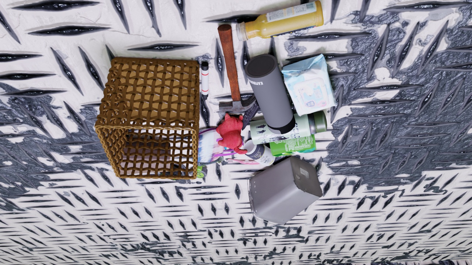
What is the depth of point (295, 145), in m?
1.071
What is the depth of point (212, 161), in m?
1.229
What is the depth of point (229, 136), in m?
0.996
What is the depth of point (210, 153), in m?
1.192
